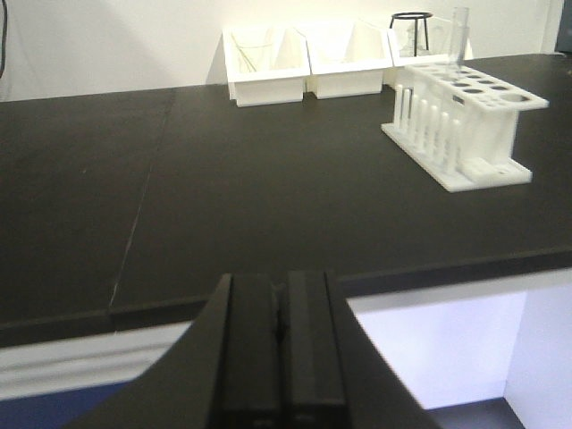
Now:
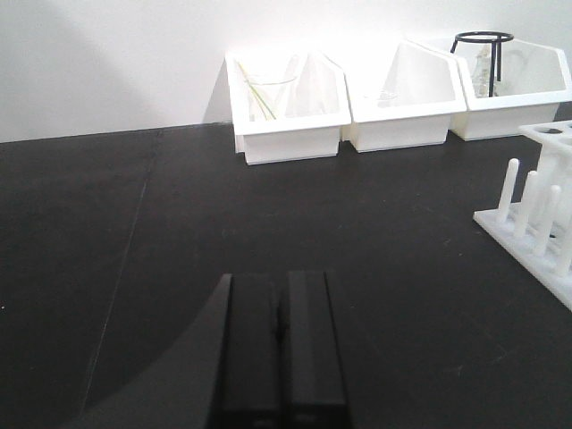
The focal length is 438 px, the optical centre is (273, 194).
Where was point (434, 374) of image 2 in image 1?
[332, 188]
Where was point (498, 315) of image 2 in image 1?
[377, 167]
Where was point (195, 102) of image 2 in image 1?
[199, 67]
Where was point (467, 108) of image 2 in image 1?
[393, 64]
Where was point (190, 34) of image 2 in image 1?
[196, 14]
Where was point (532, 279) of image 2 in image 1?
[404, 153]
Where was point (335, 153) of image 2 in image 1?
[301, 99]
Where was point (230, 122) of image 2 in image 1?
[225, 82]
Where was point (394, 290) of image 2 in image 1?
[321, 160]
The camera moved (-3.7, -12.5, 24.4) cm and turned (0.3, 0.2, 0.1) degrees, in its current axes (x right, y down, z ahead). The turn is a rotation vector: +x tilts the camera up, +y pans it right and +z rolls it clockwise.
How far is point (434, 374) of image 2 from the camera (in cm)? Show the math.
Match in image 1: (332, 188)
Lens distortion: small
With the camera's turn undone = (332, 188) rotated by (-0.3, -0.2, -0.1) degrees = (330, 190)
Parallax in y = 190 - 374 = -184 px
Pixels from centre = 190 - 194 = -4 px
Depth = (focal length * move down - pixels from centre * move ahead) / parallax = (438 * (-12.5) - (-4) * 24.4) / (-184) = (-5475 - (-97.6)) / (-184) = -5377.4 / (-184) = 29.2 cm
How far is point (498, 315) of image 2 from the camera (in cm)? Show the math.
Match in image 1: (377, 167)
Lens distortion: small
With the camera's turn undone = (377, 167) rotated by (-0.3, -0.2, -0.1) degrees = (375, 169)
Parallax in y = 169 - 315 = -146 px
Pixels from centre = 169 - 194 = -25 px
Depth = (focal length * move down - pixels from centre * move ahead) / parallax = (438 * (-12.5) - (-25) * 24.4) / (-146) = (-5475 - (-610)) / (-146) = -4865 / (-146) = 33.3 cm
